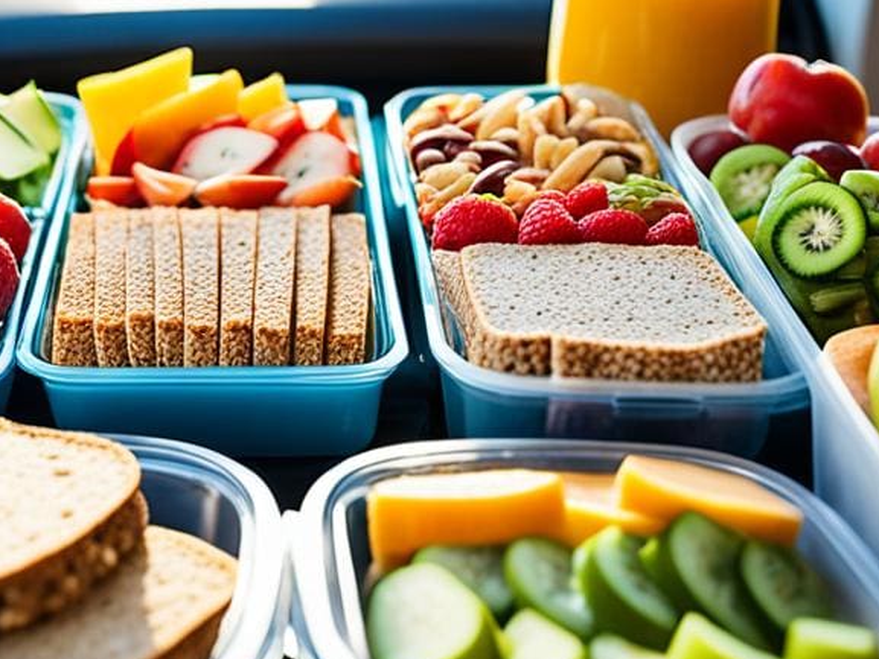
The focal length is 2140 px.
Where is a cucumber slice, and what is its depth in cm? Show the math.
Position in the image: (710, 576)
Endpoints: (674, 519), (762, 649)
Size in pixels = √((762 − 674)² + (649 − 519)²) = 157 px
Real size ≈ 4.0 cm
Distance from the camera = focal length × real size / size in pixels = 2140 × 4.0 / 157 = 54.5 cm
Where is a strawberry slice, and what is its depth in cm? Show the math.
Position in the image: (224, 152)
Endpoints: (174, 162), (278, 143)
Size in pixels = √((278 − 174)² + (162 − 143)²) = 106 px
Real size ≈ 3.8 cm
Distance from the camera = focal length × real size / size in pixels = 2140 × 3.8 / 106 = 76.7 cm
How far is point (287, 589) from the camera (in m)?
0.562
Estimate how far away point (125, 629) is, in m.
0.540
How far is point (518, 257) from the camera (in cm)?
67.5
